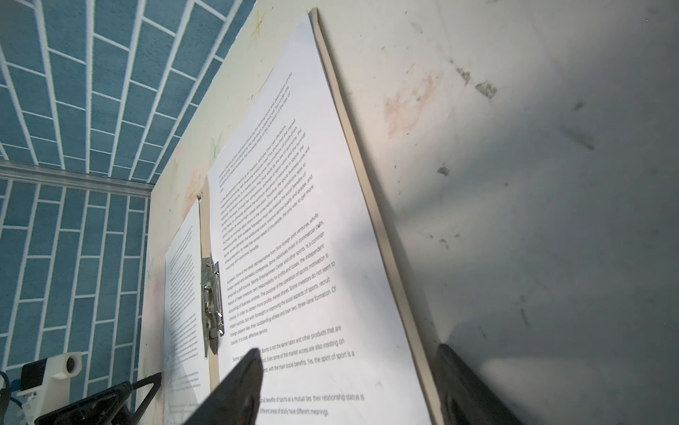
How far is the spot at pixel (x=481, y=191) located from the sheet seen at (x=294, y=220)? (Unit: meters) 0.120
What depth does the camera see the sheet seen at (x=294, y=220) at? (Unit: meters) 0.171
Depth to the spot at pixel (x=192, y=238), please. (Unit: meters) 0.343
Estimate the real-world distance between the spot at pixel (x=173, y=246) and the spot at pixel (x=575, y=389). (Unit: meters) 0.520
